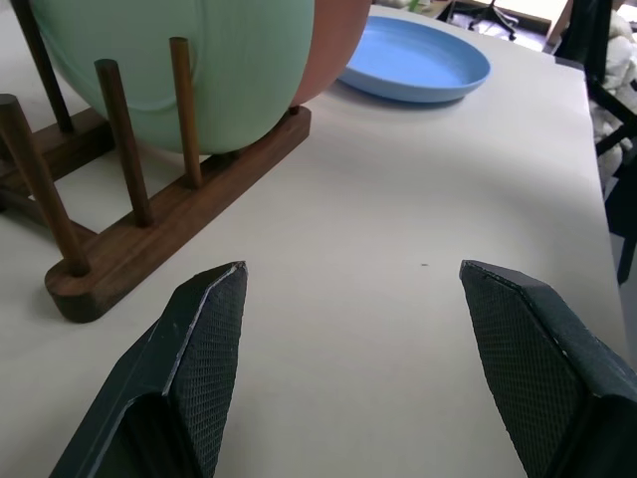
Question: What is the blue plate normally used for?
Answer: Serving or holding food

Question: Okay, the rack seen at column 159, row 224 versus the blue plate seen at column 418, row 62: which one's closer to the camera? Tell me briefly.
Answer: Looks like the rack.

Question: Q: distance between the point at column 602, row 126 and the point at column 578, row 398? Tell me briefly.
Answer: About 125.6 cm.

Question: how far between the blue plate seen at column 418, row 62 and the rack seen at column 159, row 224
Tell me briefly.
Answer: Estimated: 37.7 cm.

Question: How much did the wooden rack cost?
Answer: I can't tell the rack's price from a photo.

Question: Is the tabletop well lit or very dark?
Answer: Well lit

